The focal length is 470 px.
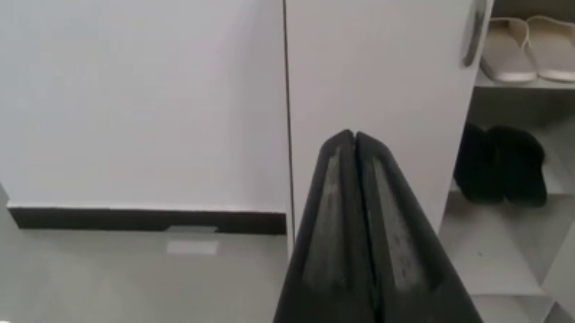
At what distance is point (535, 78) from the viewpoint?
583 mm

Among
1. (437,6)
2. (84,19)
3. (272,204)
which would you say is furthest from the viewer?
(272,204)

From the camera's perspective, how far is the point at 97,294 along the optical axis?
933 mm

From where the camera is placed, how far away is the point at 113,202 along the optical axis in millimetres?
1008

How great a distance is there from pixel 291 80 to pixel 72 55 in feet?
1.37

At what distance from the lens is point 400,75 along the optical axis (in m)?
0.54

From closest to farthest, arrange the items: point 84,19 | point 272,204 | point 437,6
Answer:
point 437,6, point 84,19, point 272,204

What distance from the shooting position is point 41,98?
32.64 inches

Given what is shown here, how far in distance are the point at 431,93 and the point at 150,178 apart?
0.61 m

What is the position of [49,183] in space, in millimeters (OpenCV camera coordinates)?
(-475, 46, 977)

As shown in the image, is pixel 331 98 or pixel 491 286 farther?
pixel 491 286

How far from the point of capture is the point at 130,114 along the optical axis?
2.778 ft

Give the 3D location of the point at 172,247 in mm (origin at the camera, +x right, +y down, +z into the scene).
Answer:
(-241, 183, 1016)

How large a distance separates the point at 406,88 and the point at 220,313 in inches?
22.52

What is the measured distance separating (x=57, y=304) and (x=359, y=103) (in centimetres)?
72.0

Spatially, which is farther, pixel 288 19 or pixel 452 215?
pixel 452 215

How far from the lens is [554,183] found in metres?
0.71

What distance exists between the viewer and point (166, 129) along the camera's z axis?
868mm

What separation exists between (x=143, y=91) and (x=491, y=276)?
0.68 metres

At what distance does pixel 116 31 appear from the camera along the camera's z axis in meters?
0.74

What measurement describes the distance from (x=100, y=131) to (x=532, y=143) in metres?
0.74

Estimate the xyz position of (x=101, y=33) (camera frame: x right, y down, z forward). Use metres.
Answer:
(-0.281, -0.194, 0.740)
